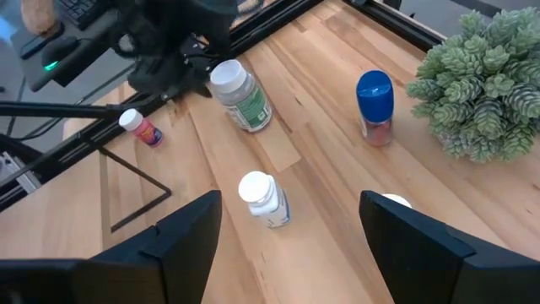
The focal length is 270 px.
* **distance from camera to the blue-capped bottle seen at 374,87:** 31.2cm.
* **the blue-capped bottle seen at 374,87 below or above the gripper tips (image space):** Above.
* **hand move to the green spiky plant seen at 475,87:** Right: 17.4cm, up: 2.7cm and forward: 15.1cm.
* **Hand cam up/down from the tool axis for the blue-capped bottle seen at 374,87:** Up.
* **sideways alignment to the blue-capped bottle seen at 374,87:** Right: 11.1cm.
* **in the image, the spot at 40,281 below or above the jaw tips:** Below.
